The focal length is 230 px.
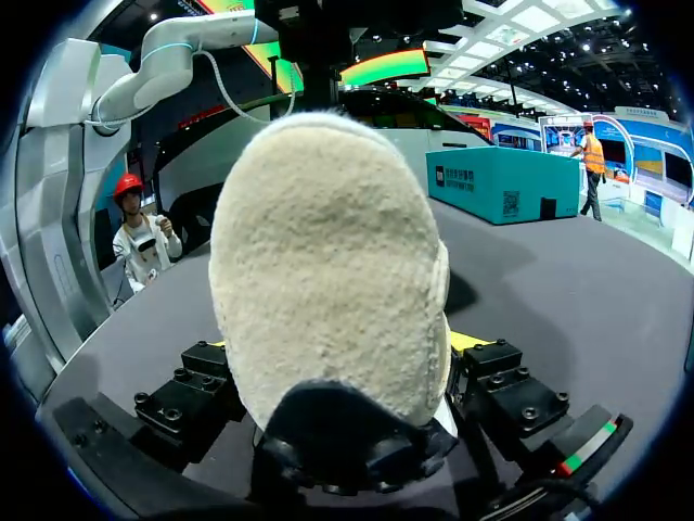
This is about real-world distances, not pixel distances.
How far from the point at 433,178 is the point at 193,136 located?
3.064 metres

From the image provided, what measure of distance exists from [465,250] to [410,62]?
22.234ft

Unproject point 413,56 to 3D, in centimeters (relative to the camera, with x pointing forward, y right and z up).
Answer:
(441.9, 174.4, 523.8)

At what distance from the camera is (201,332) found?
0.559ft

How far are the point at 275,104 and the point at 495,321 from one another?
2.873m

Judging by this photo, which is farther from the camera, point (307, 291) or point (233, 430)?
point (233, 430)

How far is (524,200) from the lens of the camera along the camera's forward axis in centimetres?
33.1

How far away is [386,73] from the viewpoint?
4.722 metres

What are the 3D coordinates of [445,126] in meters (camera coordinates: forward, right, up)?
(2.268, 1.131, 1.461)

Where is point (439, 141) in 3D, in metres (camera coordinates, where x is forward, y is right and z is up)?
(2.324, 1.052, 1.264)

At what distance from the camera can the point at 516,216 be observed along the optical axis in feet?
1.124

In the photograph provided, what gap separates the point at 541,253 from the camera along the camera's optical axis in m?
0.226

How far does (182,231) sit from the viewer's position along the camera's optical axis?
2.503m

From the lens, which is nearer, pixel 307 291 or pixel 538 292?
pixel 307 291

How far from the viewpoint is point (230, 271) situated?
52 millimetres

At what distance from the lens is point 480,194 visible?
15.14 inches

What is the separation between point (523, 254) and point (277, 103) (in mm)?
2821

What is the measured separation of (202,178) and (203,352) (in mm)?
3066

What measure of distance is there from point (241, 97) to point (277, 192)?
14.668 feet

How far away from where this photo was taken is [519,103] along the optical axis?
14.430ft

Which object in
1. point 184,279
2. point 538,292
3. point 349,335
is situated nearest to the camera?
point 349,335

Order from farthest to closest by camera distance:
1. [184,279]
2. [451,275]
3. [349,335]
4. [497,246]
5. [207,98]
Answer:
[207,98] → [184,279] → [497,246] → [451,275] → [349,335]

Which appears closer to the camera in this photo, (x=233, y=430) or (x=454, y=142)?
(x=233, y=430)
